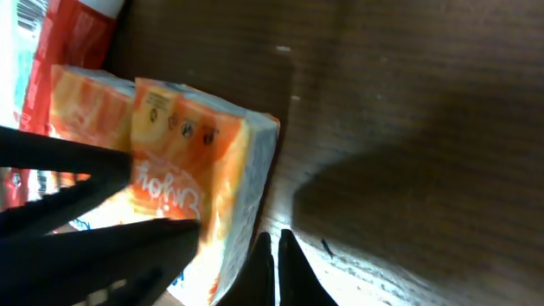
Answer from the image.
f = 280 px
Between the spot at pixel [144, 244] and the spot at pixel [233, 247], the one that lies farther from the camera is the spot at pixel [233, 247].
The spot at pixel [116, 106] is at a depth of 10.7 centimeters.
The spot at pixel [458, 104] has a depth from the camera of 7.7 centimeters.
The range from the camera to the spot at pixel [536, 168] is 7.2 centimeters.
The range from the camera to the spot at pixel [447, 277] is 8.5 centimeters.
